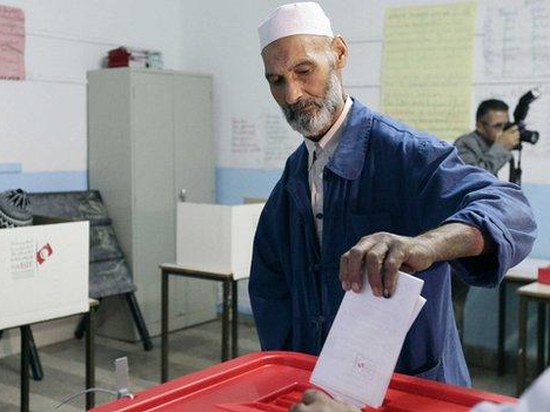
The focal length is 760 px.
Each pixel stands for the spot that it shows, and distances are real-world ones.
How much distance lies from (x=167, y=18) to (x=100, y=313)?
2.26 meters

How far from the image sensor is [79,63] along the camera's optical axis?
500 cm

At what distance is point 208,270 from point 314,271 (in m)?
2.35

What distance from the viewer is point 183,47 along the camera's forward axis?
5.83 m

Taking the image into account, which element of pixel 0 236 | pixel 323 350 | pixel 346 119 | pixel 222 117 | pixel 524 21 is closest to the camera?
pixel 323 350

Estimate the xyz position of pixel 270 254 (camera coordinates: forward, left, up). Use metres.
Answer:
(1.73, 0.01, -0.11)

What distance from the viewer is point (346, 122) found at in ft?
5.36

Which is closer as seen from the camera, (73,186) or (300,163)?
(300,163)

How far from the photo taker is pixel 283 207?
169 centimetres

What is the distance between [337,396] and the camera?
1050 millimetres

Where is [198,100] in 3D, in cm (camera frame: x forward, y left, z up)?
(547, 56, 76)

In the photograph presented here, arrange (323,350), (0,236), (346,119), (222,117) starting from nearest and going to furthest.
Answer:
(323,350)
(346,119)
(0,236)
(222,117)

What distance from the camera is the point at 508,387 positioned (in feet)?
13.8

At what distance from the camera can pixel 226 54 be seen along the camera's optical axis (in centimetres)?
564

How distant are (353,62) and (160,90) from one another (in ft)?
4.29

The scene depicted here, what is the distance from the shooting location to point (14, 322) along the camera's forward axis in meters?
2.81

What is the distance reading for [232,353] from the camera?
4178 mm

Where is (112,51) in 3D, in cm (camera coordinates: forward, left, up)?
(511, 110, 105)

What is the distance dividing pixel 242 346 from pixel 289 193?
3420mm

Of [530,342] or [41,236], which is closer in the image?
[41,236]

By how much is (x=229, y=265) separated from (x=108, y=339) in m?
1.65

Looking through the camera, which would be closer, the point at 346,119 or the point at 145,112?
the point at 346,119

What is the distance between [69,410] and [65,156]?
6.23 ft
